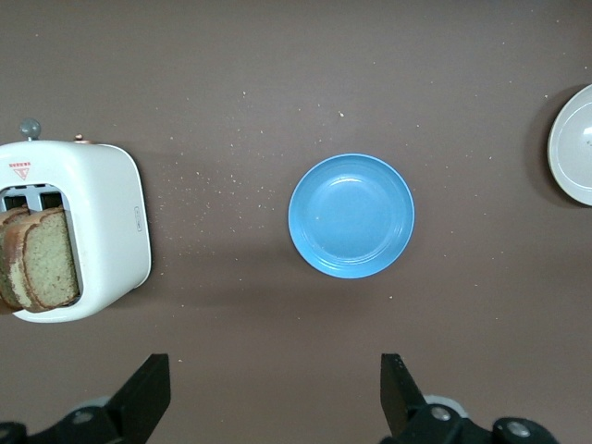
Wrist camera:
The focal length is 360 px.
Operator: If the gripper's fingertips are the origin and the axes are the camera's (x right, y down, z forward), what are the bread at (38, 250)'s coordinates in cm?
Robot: (-26.6, -3.6, 21.2)
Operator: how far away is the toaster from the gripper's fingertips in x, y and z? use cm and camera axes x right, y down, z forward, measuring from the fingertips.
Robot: (-24.4, -12.1, 25.6)
